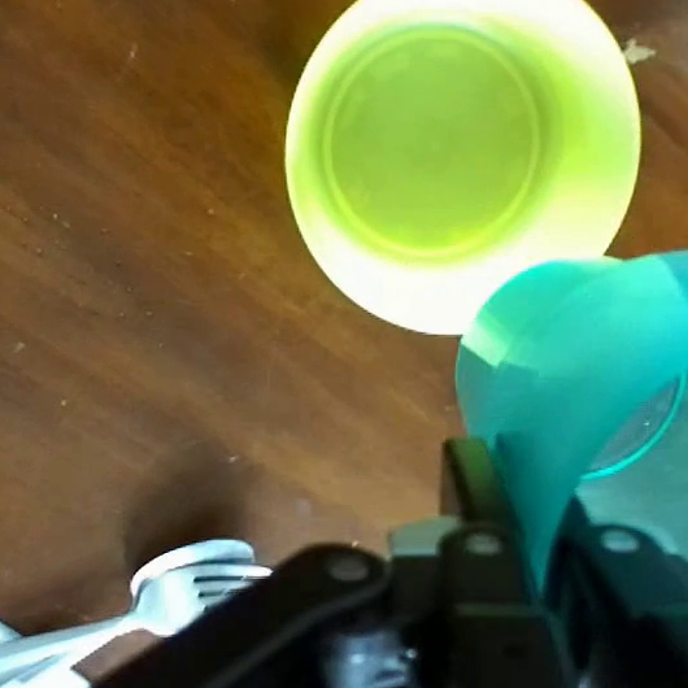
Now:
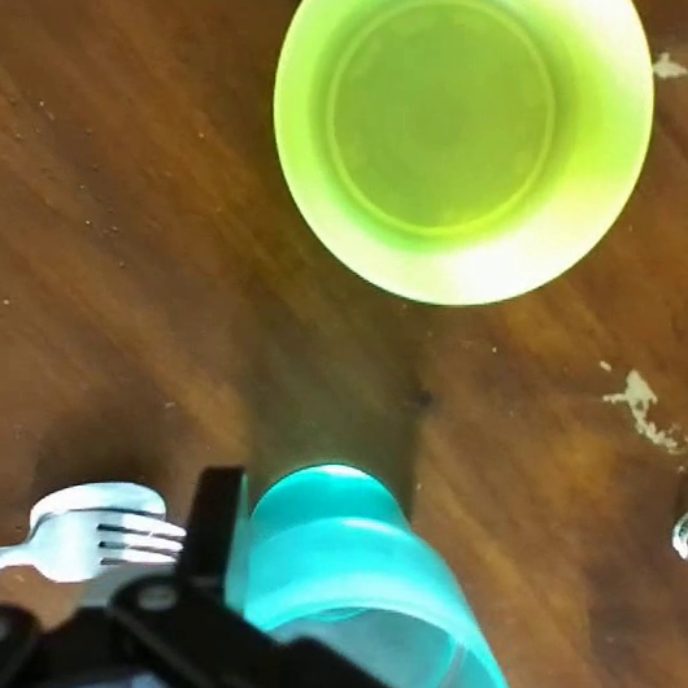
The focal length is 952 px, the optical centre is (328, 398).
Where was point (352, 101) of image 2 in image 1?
[347, 148]
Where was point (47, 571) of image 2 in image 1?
[158, 630]
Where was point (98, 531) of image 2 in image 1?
[195, 584]
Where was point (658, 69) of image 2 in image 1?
[628, 56]
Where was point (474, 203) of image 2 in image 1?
[478, 216]
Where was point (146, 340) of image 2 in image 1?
[199, 407]
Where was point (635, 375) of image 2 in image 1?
hidden
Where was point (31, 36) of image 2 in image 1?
[31, 155]
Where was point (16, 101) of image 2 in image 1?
[30, 219]
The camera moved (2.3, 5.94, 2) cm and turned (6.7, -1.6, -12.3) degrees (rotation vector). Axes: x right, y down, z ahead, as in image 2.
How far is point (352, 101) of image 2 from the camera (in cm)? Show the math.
Match in image 1: (347, 148)
Lens distortion: small
Without the rotation = (347, 148) rotated by (-6.7, 1.6, 12.3) degrees = (413, 275)
Disparity in y = 275 - 101 = 174 px
Pixels from centre = 275 - 398 = -123 px
Depth = (focal length * move down - pixels from centre * move ahead) / disparity = (952 * 5.94 - (-123) * 2) / 174 = (5654.88 - (-246)) / 174 = 5900.88 / 174 = 33.9 cm
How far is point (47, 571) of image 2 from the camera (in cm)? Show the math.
Match in image 1: (158, 630)
Lens distortion: small
Without the rotation = (158, 630) rotated by (-6.7, 1.6, 12.3) degrees = (121, 709)
Disparity in y = 709 - 571 = 138 px
Pixels from centre = 709 - 398 = 311 px
Depth = (focal length * move down - pixels from centre * move ahead) / disparity = (952 * 5.94 - 311 * 2) / 138 = (5654.88 - 622) / 138 = 5032.88 / 138 = 36.5 cm
